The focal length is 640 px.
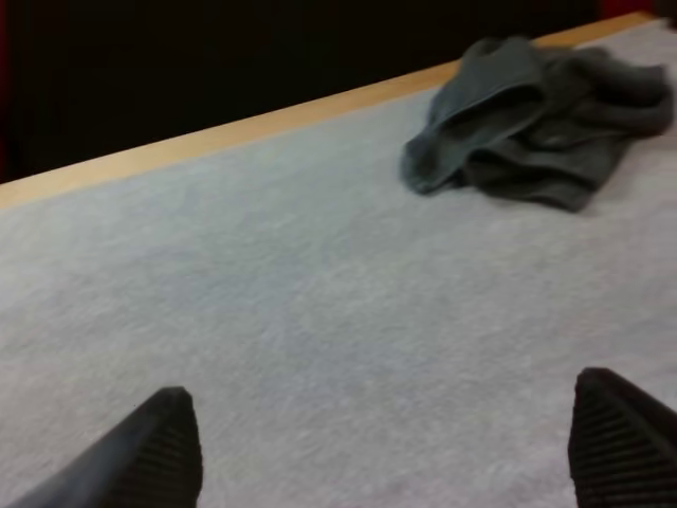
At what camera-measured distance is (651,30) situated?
30.94 inches

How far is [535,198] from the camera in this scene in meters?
0.561

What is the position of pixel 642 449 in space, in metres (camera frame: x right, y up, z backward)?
(0.035, -0.022, -0.079)

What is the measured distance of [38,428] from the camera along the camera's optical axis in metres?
0.427

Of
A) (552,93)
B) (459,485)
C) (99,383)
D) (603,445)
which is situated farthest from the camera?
(552,93)

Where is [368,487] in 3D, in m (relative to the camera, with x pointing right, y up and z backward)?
(0.009, -0.128, -0.375)

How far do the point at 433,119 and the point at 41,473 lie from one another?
458 mm

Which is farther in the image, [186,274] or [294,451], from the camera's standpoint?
[186,274]

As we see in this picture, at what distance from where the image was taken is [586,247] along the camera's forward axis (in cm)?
51.1

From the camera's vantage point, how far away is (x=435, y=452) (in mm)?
388

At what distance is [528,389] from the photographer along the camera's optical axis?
0.415 m

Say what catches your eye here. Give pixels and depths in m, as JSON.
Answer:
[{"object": "towel", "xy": [538, 116], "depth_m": 0.573}]

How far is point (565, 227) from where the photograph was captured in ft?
1.743

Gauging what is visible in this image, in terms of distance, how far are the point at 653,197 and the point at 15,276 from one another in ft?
1.777

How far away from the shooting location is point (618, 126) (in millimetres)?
597

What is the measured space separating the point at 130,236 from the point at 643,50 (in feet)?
1.982

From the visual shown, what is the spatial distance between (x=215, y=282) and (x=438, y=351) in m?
0.192

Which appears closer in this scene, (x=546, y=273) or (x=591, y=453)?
(x=591, y=453)
